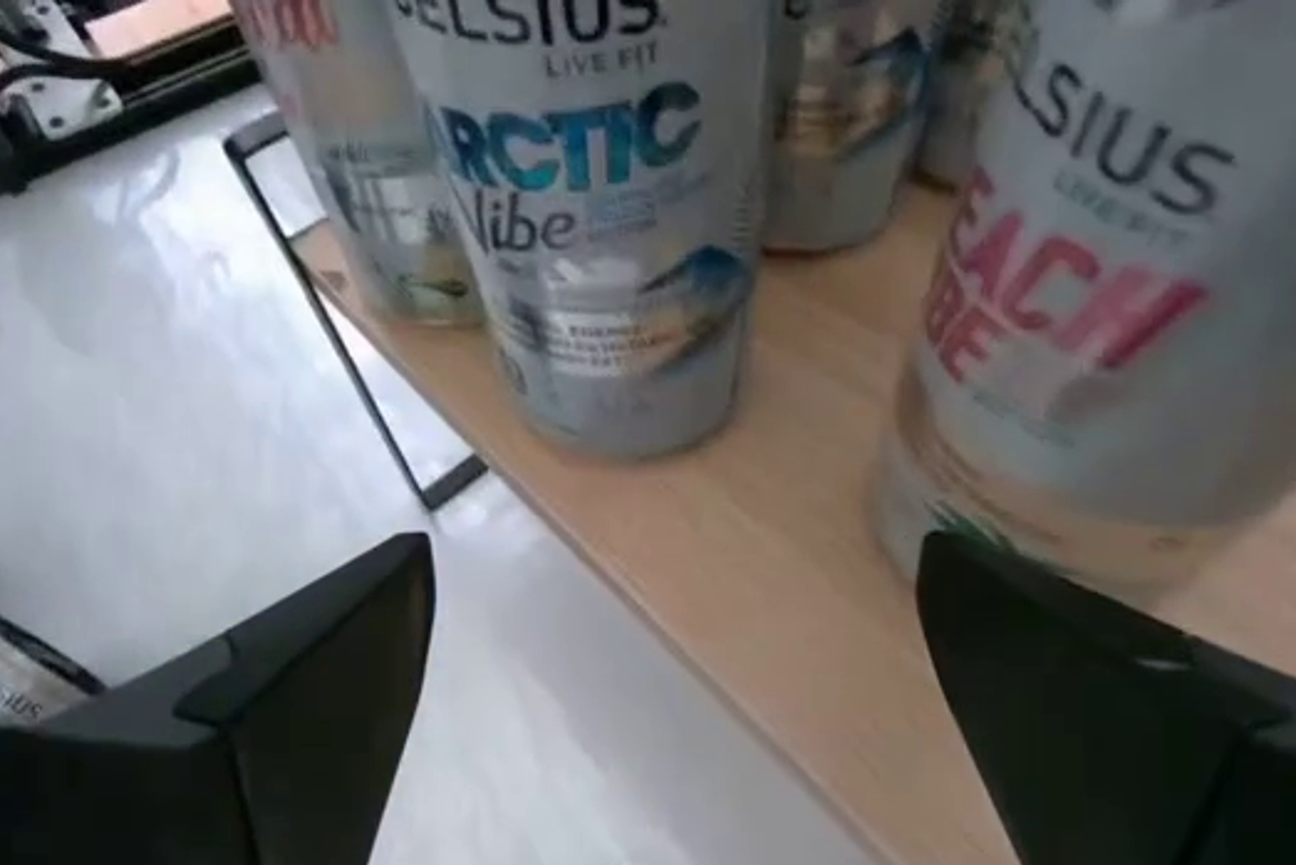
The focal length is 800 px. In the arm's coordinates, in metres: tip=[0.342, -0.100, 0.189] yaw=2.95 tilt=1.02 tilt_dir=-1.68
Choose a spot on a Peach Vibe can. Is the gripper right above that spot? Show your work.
Peach Vibe can: pixel (1126, 273)
Spot straight below the gripper: (714, 852)
Error right in the image ≈ 0.048 m
Error up in the image ≈ 0.011 m
Image right, in the arm's axes = (cos(yaw), sin(yaw)) = (cos(2.95), sin(2.95)) = (-0.982, 0.190)
Image up, in the arm's axes = (-sin(yaw), cos(yaw)) = (-0.190, -0.982)
Move = error right × image right + error up × image up = 0.048 × (-0.982, 0.190) + 0.011 × (-0.190, -0.982) = (-0.049, -0.002) m
Goal = tip + move = (0.342, -0.100) + (-0.049, -0.002) = (0.293, -0.102) m
Distance to move = √((-0.049)² + (-0.002)²) = 0.049 m
Lined up (within 0.02 m)? 0.049 ≥ 0.02, so no
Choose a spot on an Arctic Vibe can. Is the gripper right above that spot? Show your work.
Arctic Vibe can: pixel (608, 224)
Spot straight below the gripper: (714, 852)
Error right in the image ≈ -0.008 m
Error up in the image ≈ 0.045 m
Image right, in the arm's axes = (cos(yaw), sin(yaw)) = (cos(2.95), sin(2.95)) = (-0.982, 0.190)
Image up, in the arm's axes = (-sin(yaw), cos(yaw)) = (-0.190, -0.982)
Move = error right × image right + error up × image up = -0.008 × (-0.982, 0.190) + 0.045 × (-0.190, -0.982) = (-0.001, -0.046) m
Goal = tip + move = (0.342, -0.100) + (-0.001, -0.046) = (0.341, -0.146) m
Distance to move = √((-0.001)² + (-0.046)²) = 0.046 m
Lined up (within 0.02 m)? 0.046 ≥ 0.02, so no
